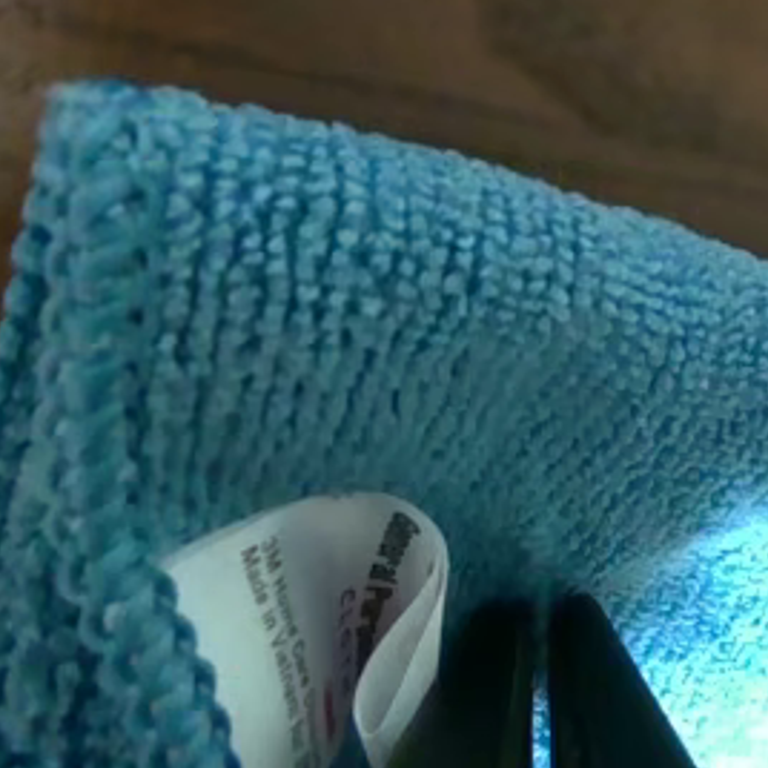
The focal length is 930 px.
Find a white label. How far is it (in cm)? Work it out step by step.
Pixel: (316, 580)
Edges: (219, 685), (443, 606)
Apparent size = √((443 - 219)² + (685 - 606)²) = 238 px
True size ≈ 1.9 cm
Depth = focal length · true size / apparent size = 930 · 1.9 / 238 = 7.4 cm
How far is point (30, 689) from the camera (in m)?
0.07
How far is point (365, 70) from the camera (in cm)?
7.7
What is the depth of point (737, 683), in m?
0.11
